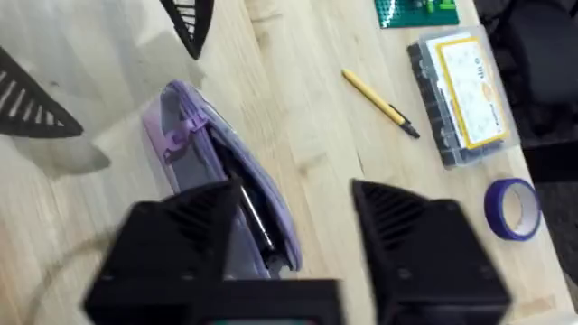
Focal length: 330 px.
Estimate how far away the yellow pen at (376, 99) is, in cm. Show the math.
Actual size ≈ 14.9 cm
Opposite edges: (342, 70), (419, 136)
Size in the image = sqrt((419 - 342)^2 + (136 - 70)^2) = 101 px
Depth = focal length * actual size / size in the image = 330 * 14.9 / 101 = 48.7 cm
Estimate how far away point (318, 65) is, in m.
0.441
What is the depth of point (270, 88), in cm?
41.1
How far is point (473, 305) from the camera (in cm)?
10.0
